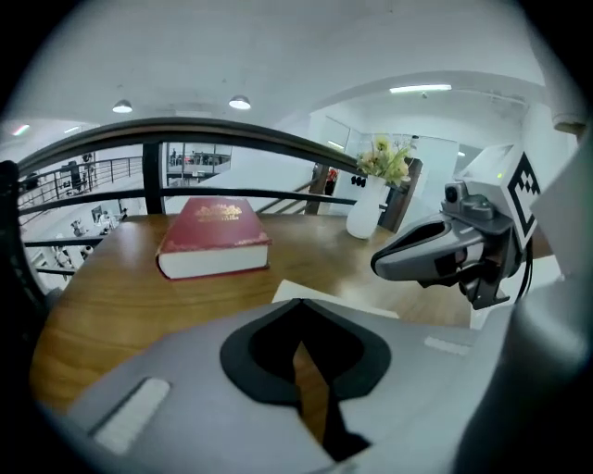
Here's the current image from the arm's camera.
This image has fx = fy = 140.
> Is it the spot at pixel [215, 227] or the spot at pixel [229, 212] that's farther from the camera?
The spot at pixel [229, 212]
> How much deeper does the spot at pixel [261, 195] sit in the image than the spot at pixel [321, 294]? A rough figure will do.
331 mm
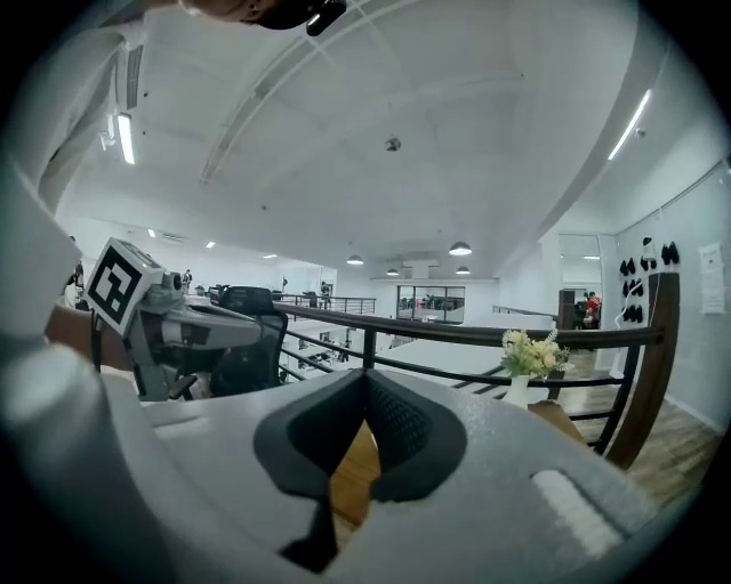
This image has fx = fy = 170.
> Is it the spot at pixel [481, 226] or the spot at pixel [221, 380] that's farther from the camera?
The spot at pixel [481, 226]
> How much deeper does the spot at pixel [312, 199] sit in the image than the spot at pixel [503, 187]? A rough figure will do.
1048 mm
